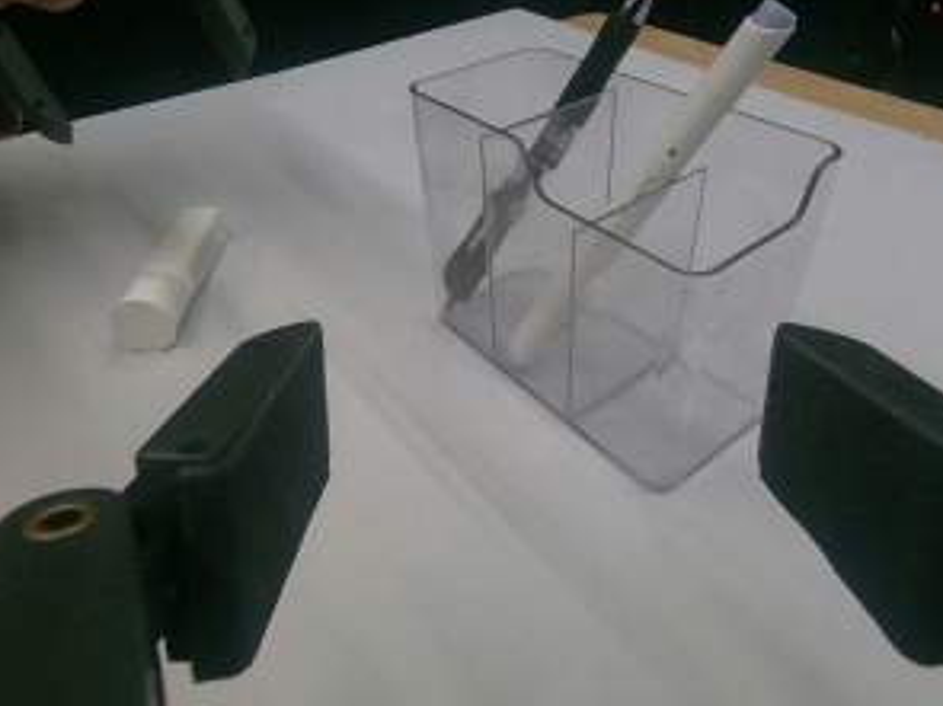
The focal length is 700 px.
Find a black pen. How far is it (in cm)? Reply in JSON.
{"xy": [561, 132], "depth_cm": 23.6}
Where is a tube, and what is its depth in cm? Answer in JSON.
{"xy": [174, 279], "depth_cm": 30.3}
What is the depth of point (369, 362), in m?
0.28
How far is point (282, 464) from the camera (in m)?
0.08
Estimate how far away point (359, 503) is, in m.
0.23
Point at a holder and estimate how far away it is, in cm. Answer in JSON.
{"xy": [752, 260], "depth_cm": 17.8}
